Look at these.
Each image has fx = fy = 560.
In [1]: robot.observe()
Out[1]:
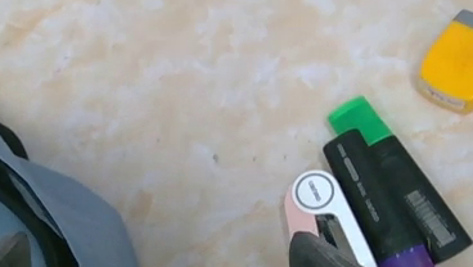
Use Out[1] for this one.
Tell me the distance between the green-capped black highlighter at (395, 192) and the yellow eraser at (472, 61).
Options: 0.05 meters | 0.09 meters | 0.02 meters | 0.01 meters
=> 0.09 meters
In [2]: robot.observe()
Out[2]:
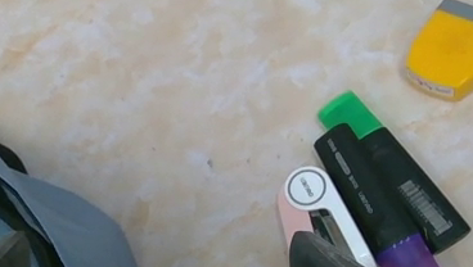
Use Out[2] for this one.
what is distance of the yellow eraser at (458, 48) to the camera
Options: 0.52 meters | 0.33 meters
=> 0.33 meters
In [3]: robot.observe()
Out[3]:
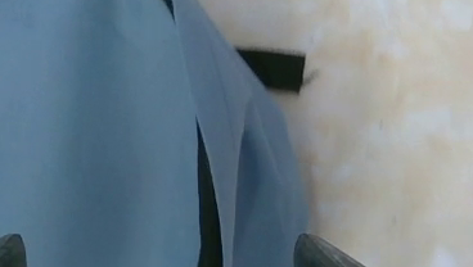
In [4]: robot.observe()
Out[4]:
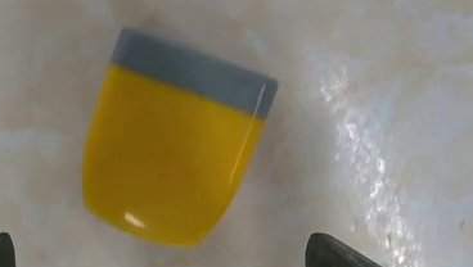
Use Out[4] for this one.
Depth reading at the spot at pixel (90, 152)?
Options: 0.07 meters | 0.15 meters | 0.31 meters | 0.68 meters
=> 0.15 meters
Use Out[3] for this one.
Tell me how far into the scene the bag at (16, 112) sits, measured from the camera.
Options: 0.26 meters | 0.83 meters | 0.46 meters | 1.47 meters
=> 0.26 meters
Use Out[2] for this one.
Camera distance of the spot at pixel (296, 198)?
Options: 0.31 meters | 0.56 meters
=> 0.31 meters
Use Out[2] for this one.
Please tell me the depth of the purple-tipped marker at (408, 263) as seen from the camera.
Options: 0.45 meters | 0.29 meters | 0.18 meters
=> 0.29 meters
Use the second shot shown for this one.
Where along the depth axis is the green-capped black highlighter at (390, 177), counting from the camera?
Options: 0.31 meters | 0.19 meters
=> 0.31 meters
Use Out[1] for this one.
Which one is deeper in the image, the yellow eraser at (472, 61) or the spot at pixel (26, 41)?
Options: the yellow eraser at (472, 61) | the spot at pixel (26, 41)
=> the spot at pixel (26, 41)
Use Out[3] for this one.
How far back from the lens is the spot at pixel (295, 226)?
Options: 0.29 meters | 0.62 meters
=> 0.29 meters
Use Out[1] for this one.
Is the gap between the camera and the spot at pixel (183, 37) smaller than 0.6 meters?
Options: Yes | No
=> Yes
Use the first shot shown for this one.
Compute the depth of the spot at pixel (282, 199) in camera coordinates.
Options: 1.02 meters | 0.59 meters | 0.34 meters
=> 0.34 meters
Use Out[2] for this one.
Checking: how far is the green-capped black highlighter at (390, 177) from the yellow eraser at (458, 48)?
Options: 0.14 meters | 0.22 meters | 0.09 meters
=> 0.09 meters
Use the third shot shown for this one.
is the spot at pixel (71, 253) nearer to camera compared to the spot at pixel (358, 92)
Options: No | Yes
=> Yes
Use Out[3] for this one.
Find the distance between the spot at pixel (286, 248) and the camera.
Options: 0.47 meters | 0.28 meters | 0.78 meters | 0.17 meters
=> 0.28 meters
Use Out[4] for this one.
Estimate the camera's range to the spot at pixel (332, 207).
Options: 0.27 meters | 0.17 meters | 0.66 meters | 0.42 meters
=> 0.17 meters
